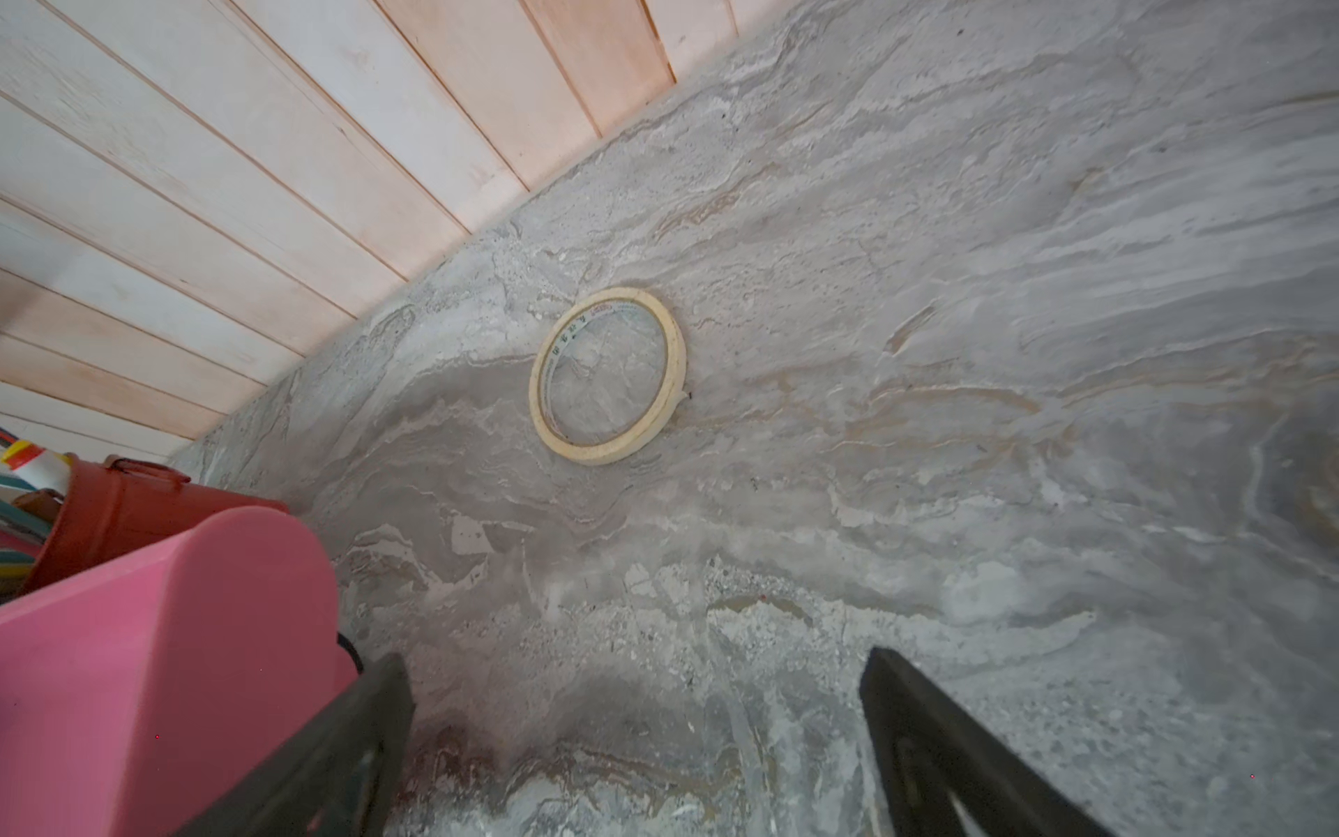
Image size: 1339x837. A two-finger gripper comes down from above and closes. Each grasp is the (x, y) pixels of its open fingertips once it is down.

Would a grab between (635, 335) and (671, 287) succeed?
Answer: Yes

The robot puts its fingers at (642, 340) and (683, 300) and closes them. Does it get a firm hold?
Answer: Yes

